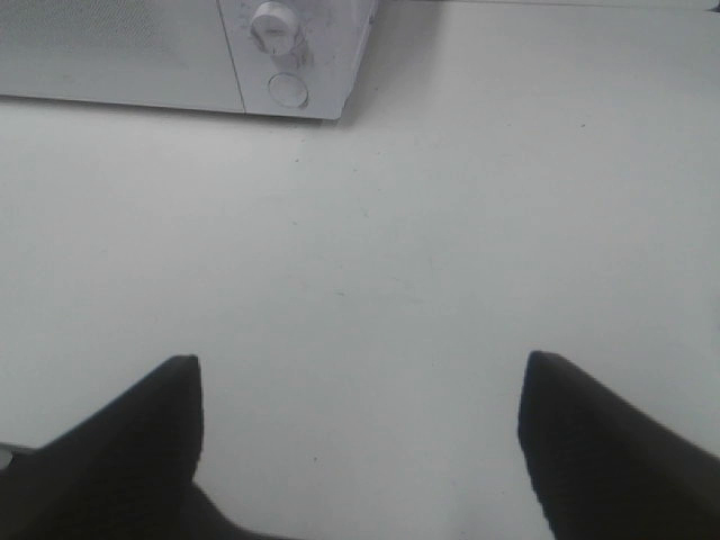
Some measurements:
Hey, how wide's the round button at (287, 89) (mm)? ~35 mm
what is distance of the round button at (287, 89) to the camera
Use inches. ~20 in
